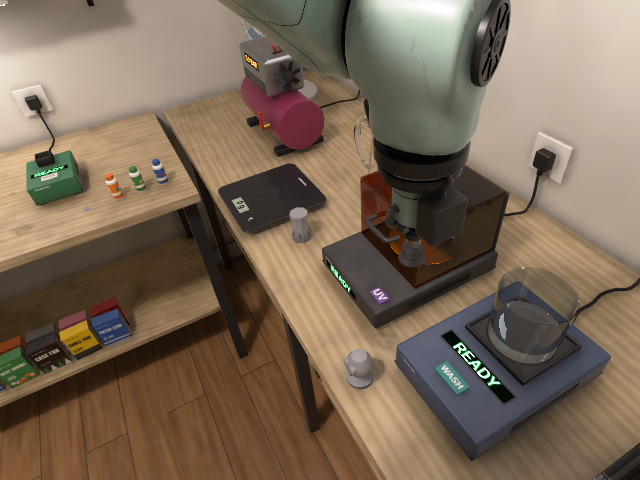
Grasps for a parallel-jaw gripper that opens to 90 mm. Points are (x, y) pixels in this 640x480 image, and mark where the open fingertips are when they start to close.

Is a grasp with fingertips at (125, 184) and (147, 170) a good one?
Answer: Yes

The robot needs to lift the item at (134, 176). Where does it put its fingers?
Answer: [[126, 178], [147, 177]]

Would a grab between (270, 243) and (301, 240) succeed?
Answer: No

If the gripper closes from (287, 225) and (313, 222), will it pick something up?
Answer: Yes

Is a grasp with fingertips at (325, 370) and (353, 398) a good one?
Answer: No

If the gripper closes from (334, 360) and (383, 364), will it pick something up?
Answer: Yes

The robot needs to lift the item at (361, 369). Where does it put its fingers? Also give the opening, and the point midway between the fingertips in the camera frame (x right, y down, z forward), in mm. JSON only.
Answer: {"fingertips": [[332, 369], [383, 364]], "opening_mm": 80, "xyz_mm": [60, 199, 677]}

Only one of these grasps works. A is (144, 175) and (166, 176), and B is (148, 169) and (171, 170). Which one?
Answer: B

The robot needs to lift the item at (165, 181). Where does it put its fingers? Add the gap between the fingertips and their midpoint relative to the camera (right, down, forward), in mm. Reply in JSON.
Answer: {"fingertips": [[148, 172], [170, 170]], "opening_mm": 60, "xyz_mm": [-428, -183, 1151]}

